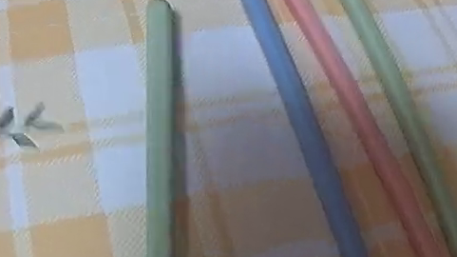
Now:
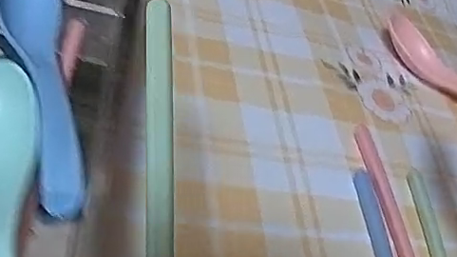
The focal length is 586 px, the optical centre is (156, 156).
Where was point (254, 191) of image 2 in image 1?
out of view
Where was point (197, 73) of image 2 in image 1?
out of view
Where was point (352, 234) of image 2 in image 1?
out of view
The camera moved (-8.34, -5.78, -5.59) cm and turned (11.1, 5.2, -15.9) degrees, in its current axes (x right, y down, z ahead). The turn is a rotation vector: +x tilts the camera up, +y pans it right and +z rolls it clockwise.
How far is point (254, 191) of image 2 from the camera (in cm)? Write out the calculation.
Match in image 1: out of view, so can't triangulate
Estimated depth ≈ 26.2 cm
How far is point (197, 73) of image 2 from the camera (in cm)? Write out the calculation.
Match in image 1: out of view, so can't triangulate
Estimated depth ≈ 30.5 cm
